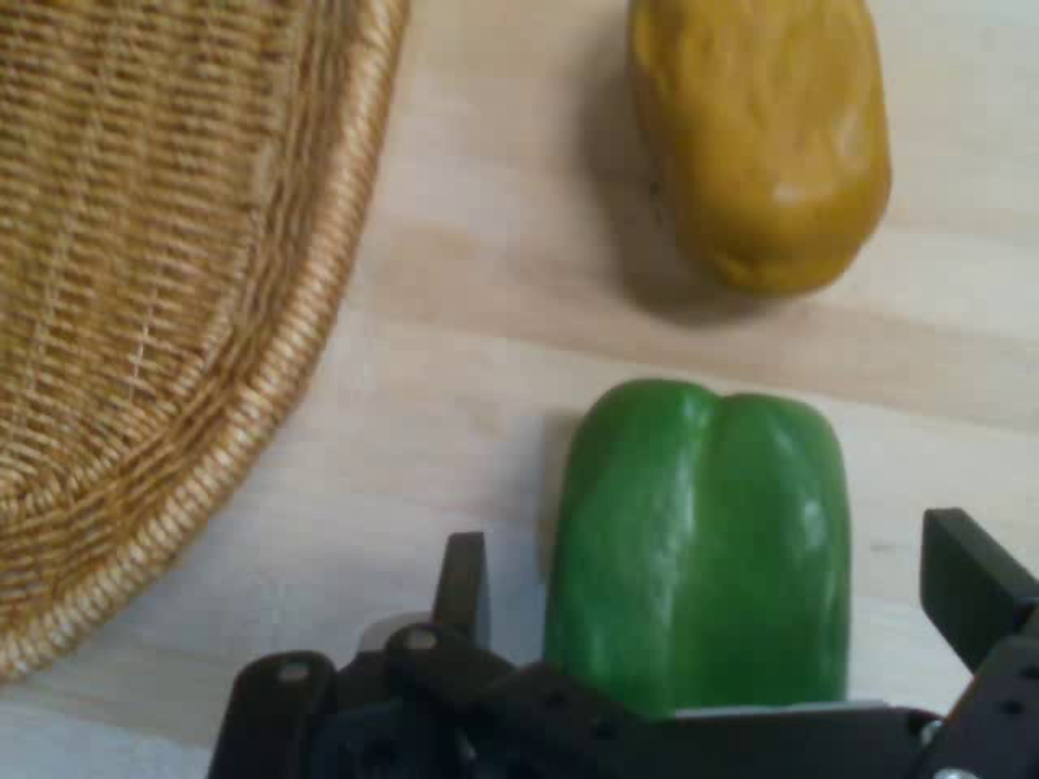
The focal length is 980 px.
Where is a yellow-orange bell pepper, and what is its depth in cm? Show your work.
Position in the image: (760, 138)
Edges: (648, 149), (888, 149)
Apparent size = 888 - 648 = 240 px
Physical size ~ 5.3 cm
Distance from the camera = focal length * physical size / apparent size = 980 * 5.3 / 240 = 21.6 cm
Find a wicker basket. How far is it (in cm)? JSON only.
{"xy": [146, 292], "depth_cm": 26.2}
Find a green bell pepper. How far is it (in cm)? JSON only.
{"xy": [702, 544], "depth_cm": 19.9}
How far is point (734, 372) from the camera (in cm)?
25.8
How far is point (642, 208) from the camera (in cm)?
26.6
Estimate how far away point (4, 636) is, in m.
0.220
